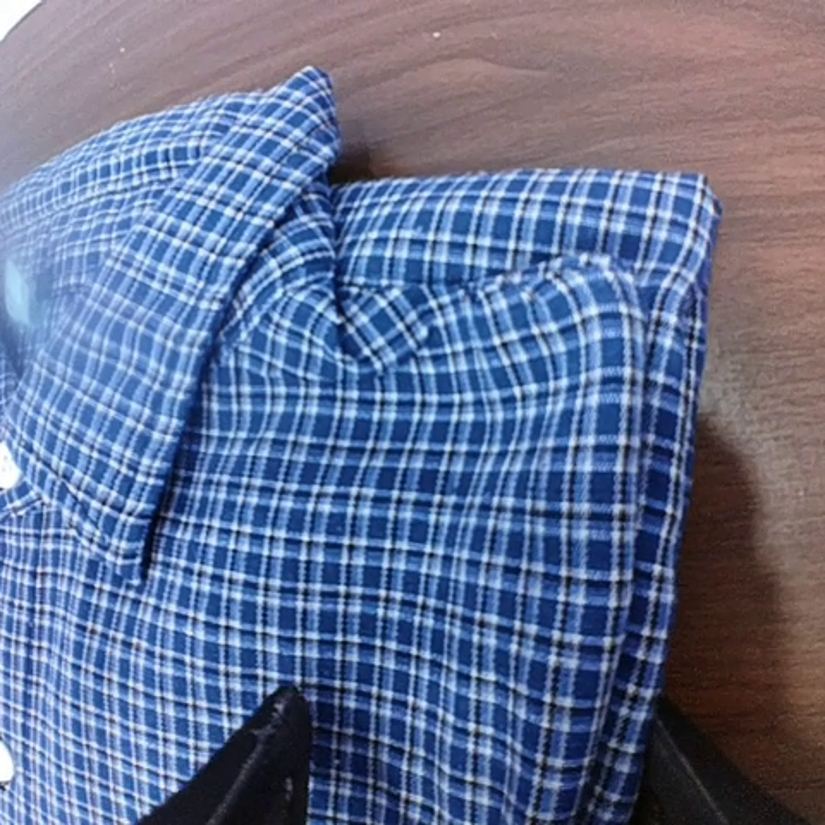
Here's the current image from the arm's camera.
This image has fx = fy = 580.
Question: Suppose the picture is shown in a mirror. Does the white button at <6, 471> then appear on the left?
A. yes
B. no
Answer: B

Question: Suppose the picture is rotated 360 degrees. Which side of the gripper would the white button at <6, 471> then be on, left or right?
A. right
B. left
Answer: B

